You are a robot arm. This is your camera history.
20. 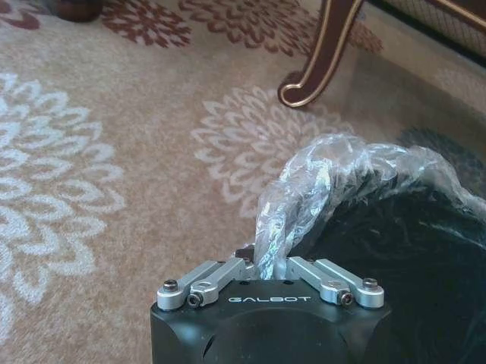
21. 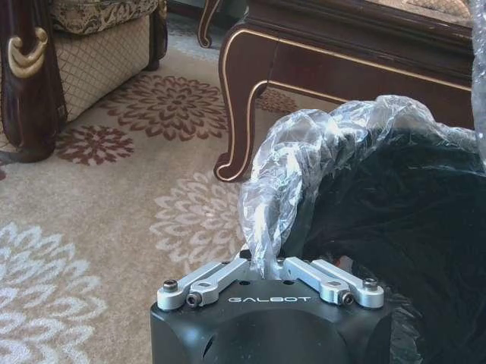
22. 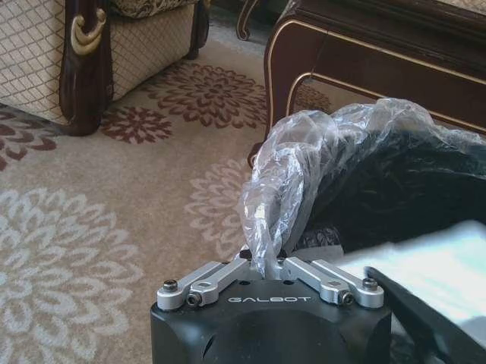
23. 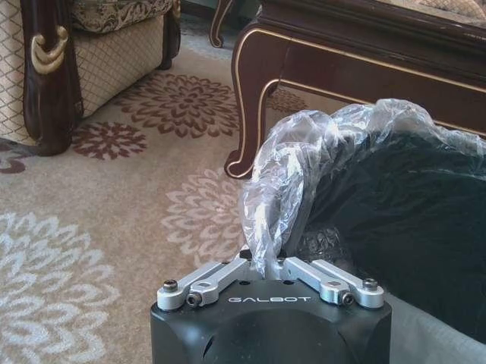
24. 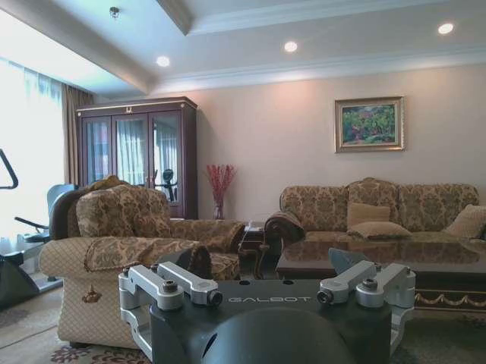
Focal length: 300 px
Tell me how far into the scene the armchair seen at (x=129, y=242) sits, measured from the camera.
About 63.3 inches.
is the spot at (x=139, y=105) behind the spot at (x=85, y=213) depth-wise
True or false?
True.
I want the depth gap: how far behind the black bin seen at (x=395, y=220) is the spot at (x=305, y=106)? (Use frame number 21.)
About 47.7 inches.
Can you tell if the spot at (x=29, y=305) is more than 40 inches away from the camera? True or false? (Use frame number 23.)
False.
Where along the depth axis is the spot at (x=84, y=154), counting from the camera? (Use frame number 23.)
About 33.2 inches.
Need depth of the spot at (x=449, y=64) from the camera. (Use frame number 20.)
About 54.9 inches.
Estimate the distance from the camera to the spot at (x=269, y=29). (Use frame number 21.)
About 24.6 inches.
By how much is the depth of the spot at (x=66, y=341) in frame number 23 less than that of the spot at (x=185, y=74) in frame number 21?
39.9 inches.
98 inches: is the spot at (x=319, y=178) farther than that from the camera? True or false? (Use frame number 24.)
True.
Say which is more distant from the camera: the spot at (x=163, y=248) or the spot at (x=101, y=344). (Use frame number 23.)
The spot at (x=163, y=248).
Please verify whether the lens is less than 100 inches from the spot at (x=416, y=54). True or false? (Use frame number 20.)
True.
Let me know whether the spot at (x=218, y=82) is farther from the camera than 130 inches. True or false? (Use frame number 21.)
False.
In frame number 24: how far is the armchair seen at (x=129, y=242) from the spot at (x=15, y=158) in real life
About 101.6 inches.
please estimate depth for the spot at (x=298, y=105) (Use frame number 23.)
About 57.5 inches.
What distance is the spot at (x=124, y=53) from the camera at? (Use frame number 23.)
About 39.9 inches.
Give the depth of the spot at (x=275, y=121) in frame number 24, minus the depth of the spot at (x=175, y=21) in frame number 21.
60.0 inches.
